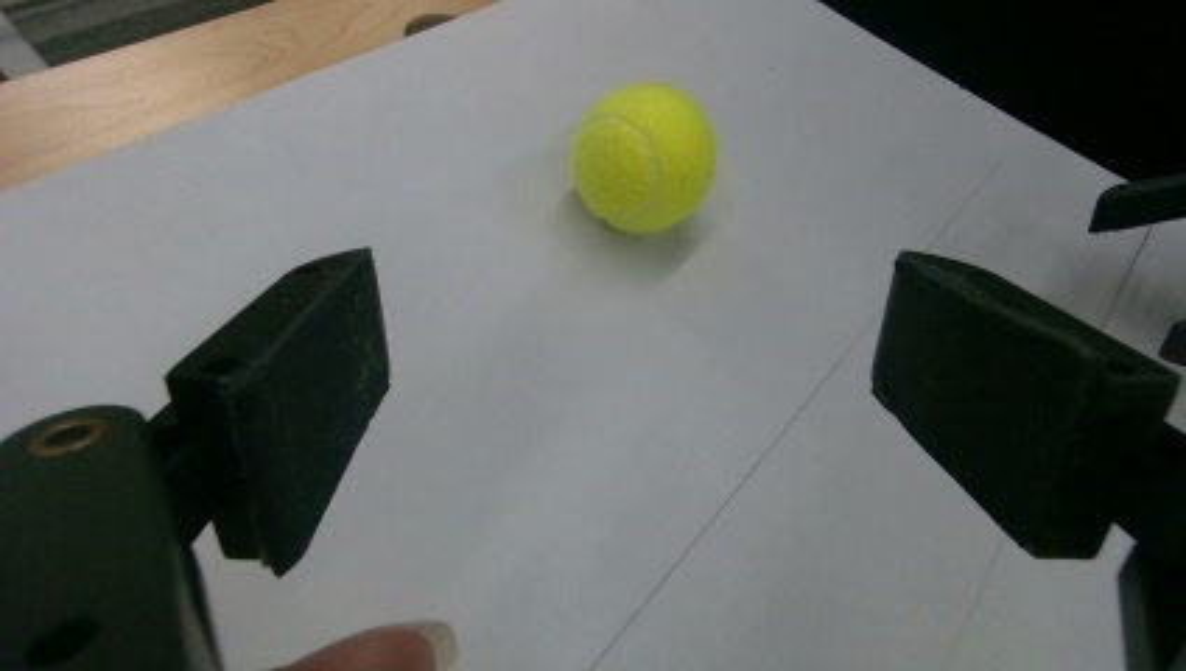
i wonder if the tennis ball is wider than 10 cm
Answer: no
